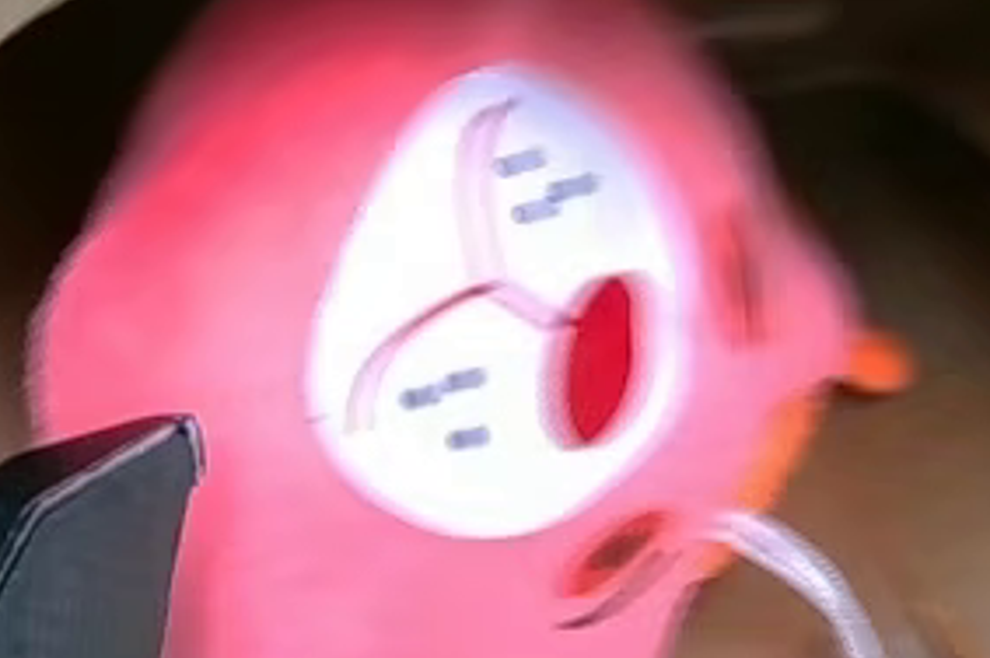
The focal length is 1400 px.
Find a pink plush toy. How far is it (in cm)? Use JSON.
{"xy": [439, 351], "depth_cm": 12.9}
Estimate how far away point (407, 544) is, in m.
0.128
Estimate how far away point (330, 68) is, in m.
0.133
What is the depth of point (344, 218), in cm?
12.6
